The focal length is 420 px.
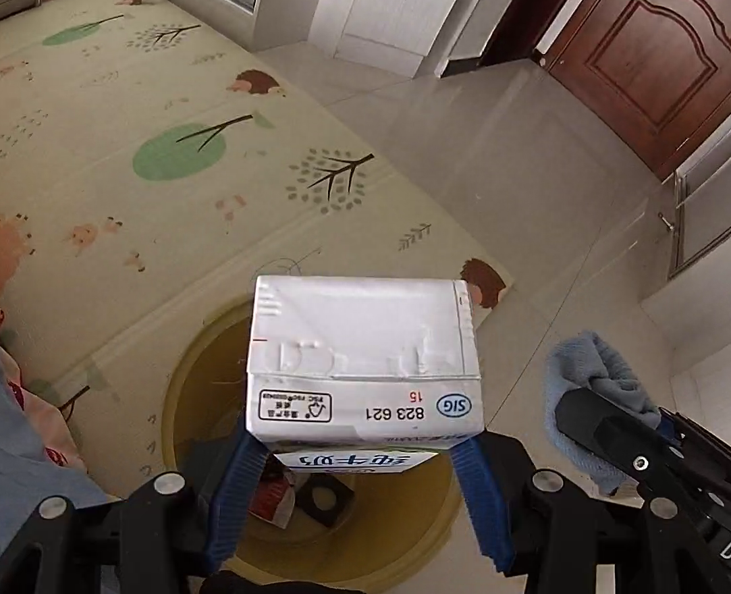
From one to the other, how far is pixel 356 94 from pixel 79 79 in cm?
77.3

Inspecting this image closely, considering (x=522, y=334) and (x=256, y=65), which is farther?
(x=256, y=65)

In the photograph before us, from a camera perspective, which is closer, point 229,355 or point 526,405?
point 229,355

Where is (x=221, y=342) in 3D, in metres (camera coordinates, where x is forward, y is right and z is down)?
(0.372, -0.134, 0.043)

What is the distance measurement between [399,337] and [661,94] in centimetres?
227.1

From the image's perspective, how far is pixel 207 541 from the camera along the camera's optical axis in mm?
63

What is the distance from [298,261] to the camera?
28.83 inches

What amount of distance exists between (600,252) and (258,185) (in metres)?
1.007

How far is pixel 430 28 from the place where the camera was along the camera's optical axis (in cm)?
105.9

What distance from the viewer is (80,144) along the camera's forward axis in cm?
68.8

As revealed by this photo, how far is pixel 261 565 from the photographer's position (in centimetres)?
28.7

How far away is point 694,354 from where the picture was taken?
95.7cm

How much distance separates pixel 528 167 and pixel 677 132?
3.934 ft

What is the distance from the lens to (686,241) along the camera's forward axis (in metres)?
1.076

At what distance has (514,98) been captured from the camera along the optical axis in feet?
4.846

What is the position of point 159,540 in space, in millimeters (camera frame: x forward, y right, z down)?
(58, -37, 43)

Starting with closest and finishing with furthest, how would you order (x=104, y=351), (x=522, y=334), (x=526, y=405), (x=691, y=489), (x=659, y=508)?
(x=659, y=508)
(x=691, y=489)
(x=104, y=351)
(x=526, y=405)
(x=522, y=334)

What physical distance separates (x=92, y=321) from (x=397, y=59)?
1141mm

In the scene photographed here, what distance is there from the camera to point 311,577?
0.294 metres

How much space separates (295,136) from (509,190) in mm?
609

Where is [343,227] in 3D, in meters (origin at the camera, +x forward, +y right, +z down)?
(0.808, -0.042, -0.137)

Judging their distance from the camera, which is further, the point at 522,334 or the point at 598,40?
the point at 598,40

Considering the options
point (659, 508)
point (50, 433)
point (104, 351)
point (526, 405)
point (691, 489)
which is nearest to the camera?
point (659, 508)
